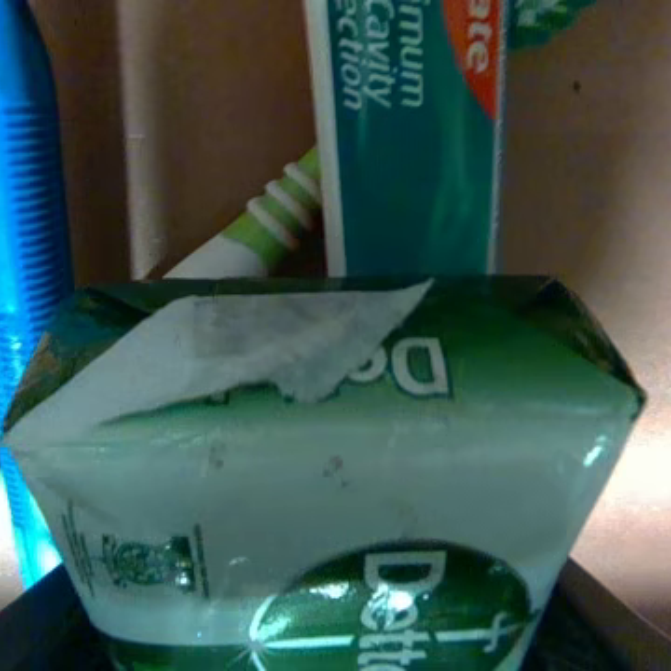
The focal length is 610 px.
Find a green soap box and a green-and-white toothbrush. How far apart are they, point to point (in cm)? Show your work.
Green soap box: pixel (328, 465), depth ~ 5.5 cm
Green-and-white toothbrush: pixel (260, 228), depth ~ 8.3 cm
Difference across the image ~ 2.8 cm
Depth difference = 8.3 - 5.5 = 2.8 cm
Straight-line distance = sqrt(difference across the image**2 + depth difference**2) = sqrt(2.8**2 + 2.8**2) = 4.0 cm
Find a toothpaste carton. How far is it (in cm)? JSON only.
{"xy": [405, 138], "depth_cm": 6.6}
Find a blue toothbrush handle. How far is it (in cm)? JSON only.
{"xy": [2, 261], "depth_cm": 7.5}
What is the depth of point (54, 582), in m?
0.067
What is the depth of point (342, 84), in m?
0.065
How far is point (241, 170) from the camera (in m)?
0.086
